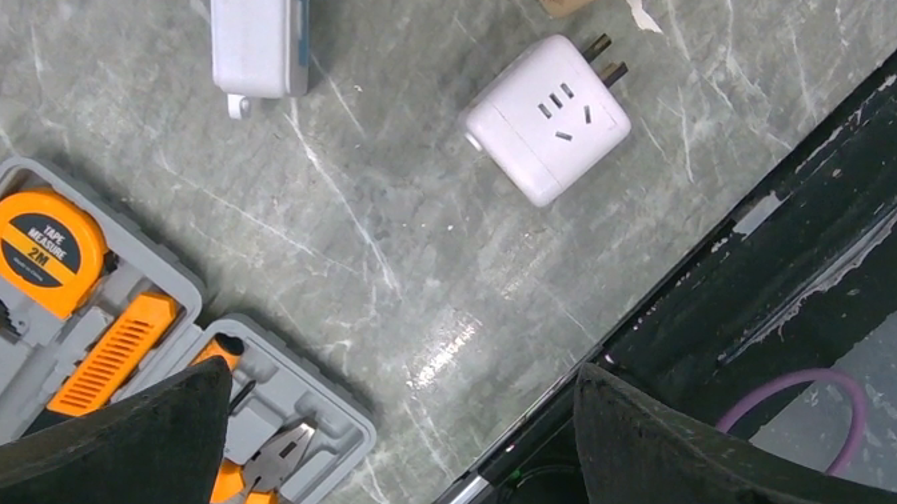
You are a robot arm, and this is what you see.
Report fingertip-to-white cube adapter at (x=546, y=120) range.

About 15.9 centimetres.

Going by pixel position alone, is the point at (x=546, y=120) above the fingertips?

Yes.

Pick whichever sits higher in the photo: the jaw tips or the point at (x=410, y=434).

The jaw tips.

